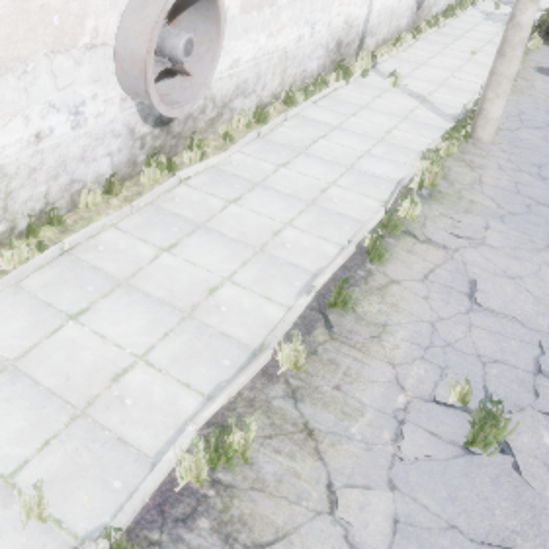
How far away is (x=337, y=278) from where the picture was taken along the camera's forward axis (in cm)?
925

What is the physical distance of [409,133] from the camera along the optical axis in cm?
1486

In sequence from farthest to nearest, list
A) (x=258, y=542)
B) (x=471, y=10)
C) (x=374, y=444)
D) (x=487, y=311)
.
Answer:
(x=471, y=10) → (x=487, y=311) → (x=374, y=444) → (x=258, y=542)

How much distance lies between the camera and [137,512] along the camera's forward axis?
5569mm

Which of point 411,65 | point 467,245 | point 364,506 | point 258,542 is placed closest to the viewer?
point 258,542

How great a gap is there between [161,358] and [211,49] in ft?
18.1

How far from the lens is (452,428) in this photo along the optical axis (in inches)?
287

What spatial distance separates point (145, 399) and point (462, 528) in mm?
3020

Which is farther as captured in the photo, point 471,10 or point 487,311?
point 471,10

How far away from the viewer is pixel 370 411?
7.27 meters

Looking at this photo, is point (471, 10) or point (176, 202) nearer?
point (176, 202)

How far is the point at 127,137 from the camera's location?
9.86 m

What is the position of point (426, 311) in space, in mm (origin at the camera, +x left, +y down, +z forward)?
(-1886, 402, 9034)

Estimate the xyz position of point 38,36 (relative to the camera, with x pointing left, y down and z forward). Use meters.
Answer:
(2.93, -2.95, 7.04)

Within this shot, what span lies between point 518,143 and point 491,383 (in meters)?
9.08

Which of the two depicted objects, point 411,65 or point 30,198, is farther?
point 411,65

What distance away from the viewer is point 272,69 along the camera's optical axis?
14233 millimetres

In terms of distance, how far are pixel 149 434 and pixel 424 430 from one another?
9.32 ft

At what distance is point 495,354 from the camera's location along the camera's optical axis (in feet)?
28.1

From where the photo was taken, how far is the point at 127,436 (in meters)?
6.19

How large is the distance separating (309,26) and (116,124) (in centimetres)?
778

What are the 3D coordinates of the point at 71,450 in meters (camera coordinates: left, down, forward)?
(1.92, 1.61, 5.90)

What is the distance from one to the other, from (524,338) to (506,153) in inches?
277
